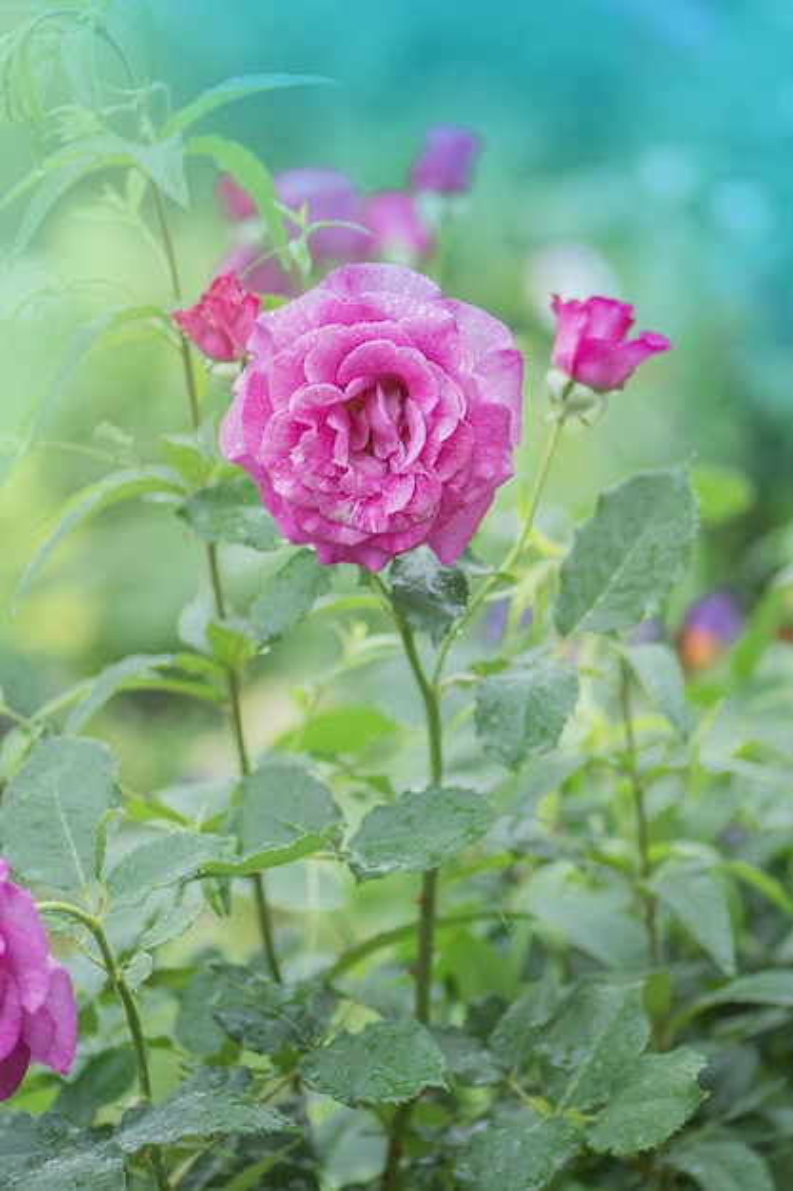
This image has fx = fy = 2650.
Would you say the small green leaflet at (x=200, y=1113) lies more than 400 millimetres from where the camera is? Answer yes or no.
yes

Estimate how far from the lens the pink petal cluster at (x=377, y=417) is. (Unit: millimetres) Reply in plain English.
I'd say 753 millimetres.

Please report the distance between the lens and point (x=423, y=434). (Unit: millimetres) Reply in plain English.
That's 744 millimetres.

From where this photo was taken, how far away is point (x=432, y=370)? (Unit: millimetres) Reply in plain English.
Depth: 749 millimetres.

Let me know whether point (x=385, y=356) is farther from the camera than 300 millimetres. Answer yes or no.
yes

